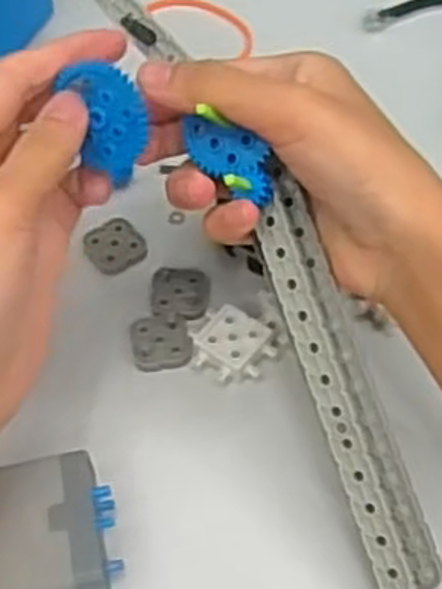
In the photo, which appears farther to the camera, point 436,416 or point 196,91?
point 436,416

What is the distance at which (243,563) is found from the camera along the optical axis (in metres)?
0.367

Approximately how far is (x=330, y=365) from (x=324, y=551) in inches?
2.99

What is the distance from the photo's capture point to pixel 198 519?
378 mm

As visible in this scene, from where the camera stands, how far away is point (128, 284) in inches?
17.36

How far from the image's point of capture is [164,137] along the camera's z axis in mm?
385

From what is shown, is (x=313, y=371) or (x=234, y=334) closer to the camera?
(x=313, y=371)

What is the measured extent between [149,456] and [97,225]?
0.395 ft

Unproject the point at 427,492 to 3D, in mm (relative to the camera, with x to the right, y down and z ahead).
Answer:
(85, 81, 383)

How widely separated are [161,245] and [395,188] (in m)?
0.148

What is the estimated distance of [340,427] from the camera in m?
0.349

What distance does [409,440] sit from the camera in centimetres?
39.4

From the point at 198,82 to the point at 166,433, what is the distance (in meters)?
0.143

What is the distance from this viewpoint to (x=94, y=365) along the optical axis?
0.417 metres

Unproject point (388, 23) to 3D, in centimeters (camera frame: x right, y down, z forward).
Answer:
(9.5, -15.2, 54.8)

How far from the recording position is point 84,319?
43.0cm

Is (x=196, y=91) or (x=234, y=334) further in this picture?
(x=234, y=334)

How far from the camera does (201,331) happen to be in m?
0.418

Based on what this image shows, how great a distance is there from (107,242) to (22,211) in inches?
5.29

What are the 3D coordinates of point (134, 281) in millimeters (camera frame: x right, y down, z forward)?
(-39, -5, 441)

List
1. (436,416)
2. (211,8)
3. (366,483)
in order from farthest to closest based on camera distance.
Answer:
(211,8) > (436,416) > (366,483)

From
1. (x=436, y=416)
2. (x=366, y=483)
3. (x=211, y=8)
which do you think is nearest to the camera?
(x=366, y=483)

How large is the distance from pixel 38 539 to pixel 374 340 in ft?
0.540
